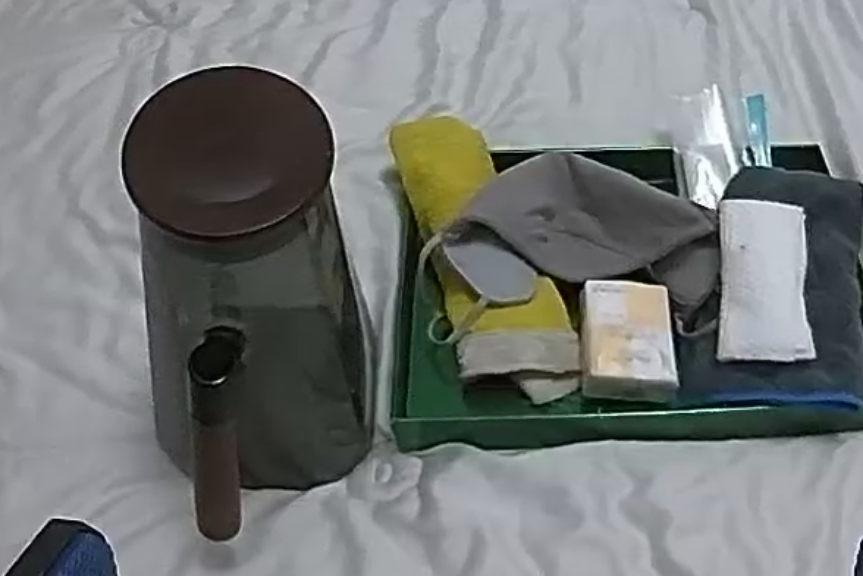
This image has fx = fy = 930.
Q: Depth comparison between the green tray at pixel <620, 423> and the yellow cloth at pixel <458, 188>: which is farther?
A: the yellow cloth
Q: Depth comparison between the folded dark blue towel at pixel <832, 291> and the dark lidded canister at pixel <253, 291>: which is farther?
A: the folded dark blue towel
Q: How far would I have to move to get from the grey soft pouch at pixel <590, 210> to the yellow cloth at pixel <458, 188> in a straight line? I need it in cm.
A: 8.9 centimetres
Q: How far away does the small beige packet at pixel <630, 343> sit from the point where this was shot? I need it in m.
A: 0.540 metres
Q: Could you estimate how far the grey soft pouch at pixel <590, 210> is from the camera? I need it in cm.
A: 62.0 centimetres
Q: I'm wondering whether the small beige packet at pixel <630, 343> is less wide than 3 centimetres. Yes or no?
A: no
